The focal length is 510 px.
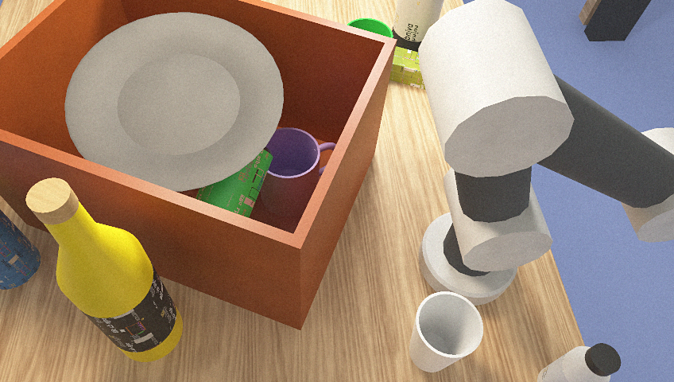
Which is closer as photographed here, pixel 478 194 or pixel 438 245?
pixel 478 194

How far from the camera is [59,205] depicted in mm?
363

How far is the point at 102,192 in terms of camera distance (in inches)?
19.87

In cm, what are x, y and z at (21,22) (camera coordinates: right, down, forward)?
(-56.1, -29.9, 90.5)

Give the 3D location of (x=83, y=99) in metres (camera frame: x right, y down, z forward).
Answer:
(-0.288, -0.103, 0.578)

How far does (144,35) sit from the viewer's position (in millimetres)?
622

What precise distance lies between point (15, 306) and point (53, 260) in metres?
0.068

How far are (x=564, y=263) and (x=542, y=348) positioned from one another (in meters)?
0.974

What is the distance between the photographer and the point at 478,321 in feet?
1.784

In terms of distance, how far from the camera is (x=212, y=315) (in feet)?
2.074

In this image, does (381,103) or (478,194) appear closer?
(478,194)

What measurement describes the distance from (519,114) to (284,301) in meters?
0.330

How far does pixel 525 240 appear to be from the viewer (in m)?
0.534

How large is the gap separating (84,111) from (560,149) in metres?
0.499

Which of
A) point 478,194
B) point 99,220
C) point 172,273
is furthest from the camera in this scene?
point 172,273

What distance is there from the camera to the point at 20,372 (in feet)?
1.910

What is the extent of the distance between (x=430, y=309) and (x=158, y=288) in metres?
0.297

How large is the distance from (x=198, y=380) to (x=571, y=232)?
132.5 cm

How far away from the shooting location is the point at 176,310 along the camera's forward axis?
59.2 centimetres

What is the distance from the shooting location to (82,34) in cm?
65.5

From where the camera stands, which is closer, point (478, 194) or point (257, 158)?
point (478, 194)

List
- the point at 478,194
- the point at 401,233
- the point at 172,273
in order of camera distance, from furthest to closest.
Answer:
the point at 401,233
the point at 172,273
the point at 478,194

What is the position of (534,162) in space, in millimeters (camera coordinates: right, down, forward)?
(160, -23, 413)
